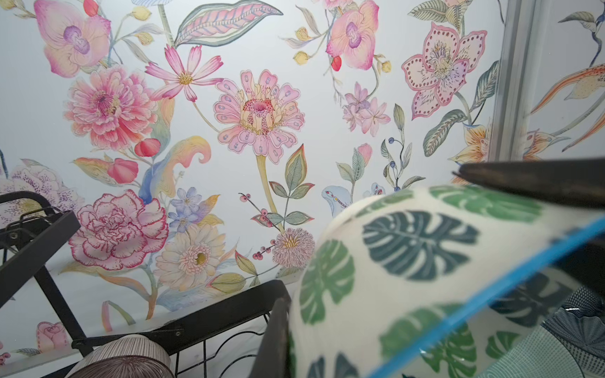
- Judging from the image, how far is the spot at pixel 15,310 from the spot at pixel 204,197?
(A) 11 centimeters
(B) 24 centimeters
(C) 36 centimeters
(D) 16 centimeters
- (C) 36 centimeters
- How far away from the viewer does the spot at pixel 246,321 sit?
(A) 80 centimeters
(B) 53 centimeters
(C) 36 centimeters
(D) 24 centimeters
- (C) 36 centimeters
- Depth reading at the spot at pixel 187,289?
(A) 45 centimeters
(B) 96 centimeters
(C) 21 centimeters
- (A) 45 centimeters
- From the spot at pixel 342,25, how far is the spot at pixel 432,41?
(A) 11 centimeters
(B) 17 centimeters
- (B) 17 centimeters
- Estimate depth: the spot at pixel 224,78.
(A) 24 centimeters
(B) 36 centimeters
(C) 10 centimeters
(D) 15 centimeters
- (B) 36 centimeters
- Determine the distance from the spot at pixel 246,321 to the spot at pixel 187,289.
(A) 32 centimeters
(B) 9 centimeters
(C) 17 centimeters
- (C) 17 centimeters
